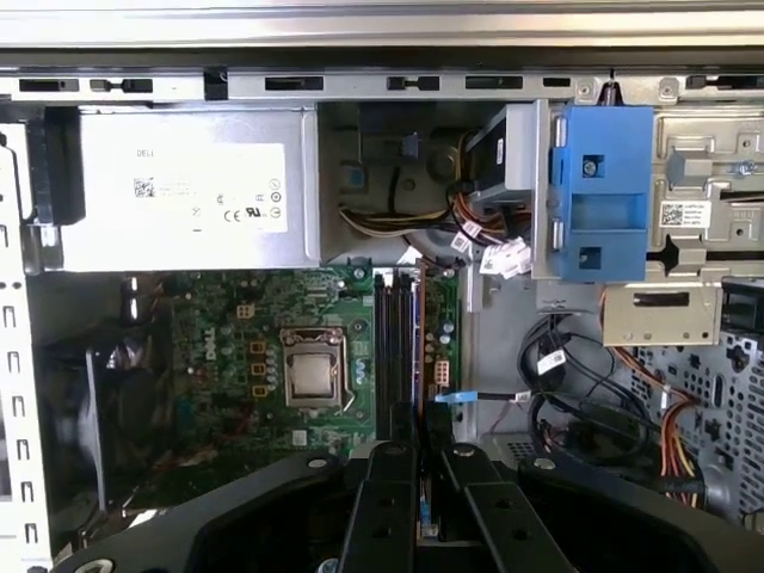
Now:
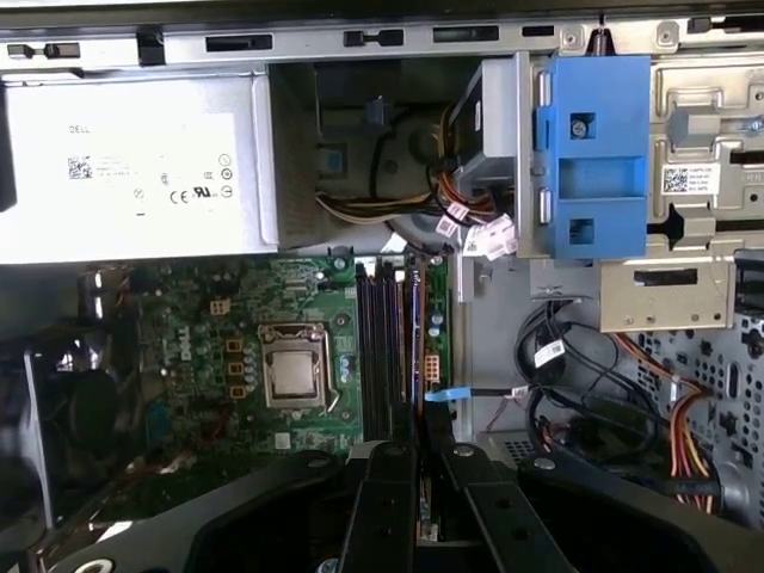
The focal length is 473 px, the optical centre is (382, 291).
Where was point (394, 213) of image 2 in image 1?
[411, 227]
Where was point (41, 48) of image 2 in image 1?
[118, 83]
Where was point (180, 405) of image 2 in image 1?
[204, 402]
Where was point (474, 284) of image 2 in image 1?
[483, 296]
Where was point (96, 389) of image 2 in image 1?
[139, 386]
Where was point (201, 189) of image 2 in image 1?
[252, 209]
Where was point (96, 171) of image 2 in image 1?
[158, 191]
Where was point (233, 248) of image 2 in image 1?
[278, 263]
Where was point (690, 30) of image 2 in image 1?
[688, 86]
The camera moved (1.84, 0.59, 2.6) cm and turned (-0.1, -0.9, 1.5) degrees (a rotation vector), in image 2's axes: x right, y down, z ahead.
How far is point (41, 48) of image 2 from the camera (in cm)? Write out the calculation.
In image 1: (118, 83)
Lens distortion: small
Without the rotation = (118, 83) rotated by (0.1, 0.9, -1.5) degrees = (122, 91)
Parallax in x = 122 − 41 = 81 px
Pixels from centre = 122 − 382 = -260 px
Depth = (focal length × move right − pixels from centre × move ahead) ÷ parallax = (473 × 1.84 − (-260) × 2.6) ÷ 81 = (870.32 − (-676)) ÷ 81 = 1546.32 ÷ 81 = 19.1 cm
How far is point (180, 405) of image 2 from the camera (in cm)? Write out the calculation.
In image 1: (204, 402)
Lens distortion: small
Without the rotation = (204, 402) rotated by (0.1, 0.9, -1.5) degrees = (215, 405)
Parallax in x = 215 − 180 = 35 px
Pixels from centre = 215 − 382 = -167 px
Depth = (focal length × move right − pixels from centre × move ahead) ÷ parallax = (473 × 1.84 − (-167) × 2.6) ÷ 35 = (870.32 − (-434.2)) ÷ 35 = 1304.52 ÷ 35 = 37.3 cm
